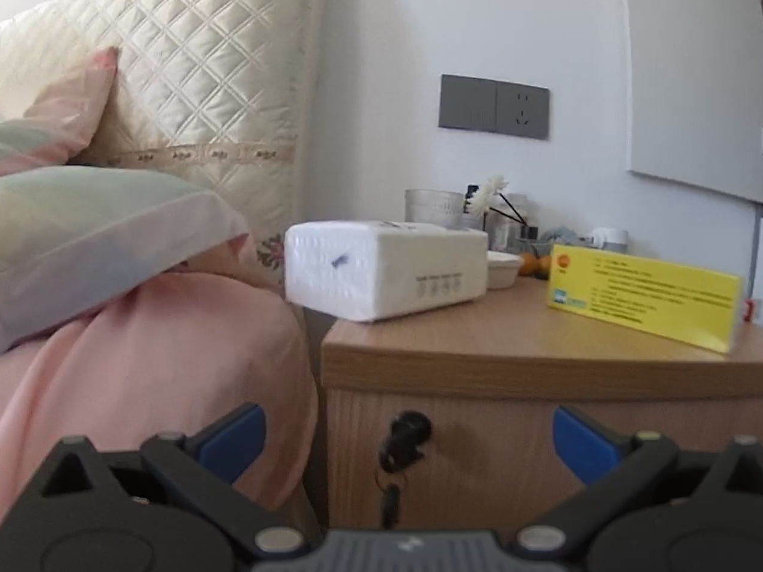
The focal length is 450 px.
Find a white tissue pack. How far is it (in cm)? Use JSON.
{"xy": [362, 272], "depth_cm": 26.1}
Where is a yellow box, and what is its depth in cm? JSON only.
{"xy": [689, 304], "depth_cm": 26.4}
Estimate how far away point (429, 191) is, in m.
0.544
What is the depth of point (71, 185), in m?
0.244
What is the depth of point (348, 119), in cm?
62.6
